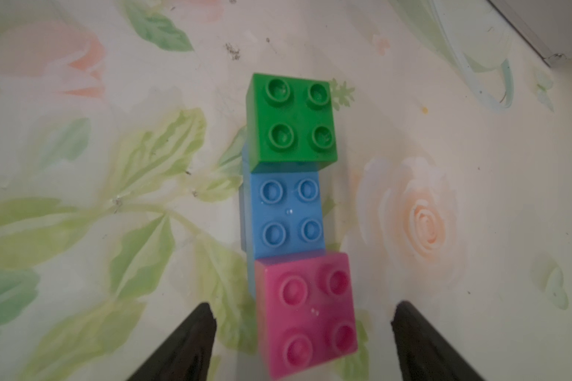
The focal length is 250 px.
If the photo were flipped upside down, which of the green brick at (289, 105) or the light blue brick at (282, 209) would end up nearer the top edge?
The light blue brick.
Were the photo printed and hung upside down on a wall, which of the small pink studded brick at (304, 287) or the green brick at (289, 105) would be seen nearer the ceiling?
The small pink studded brick.
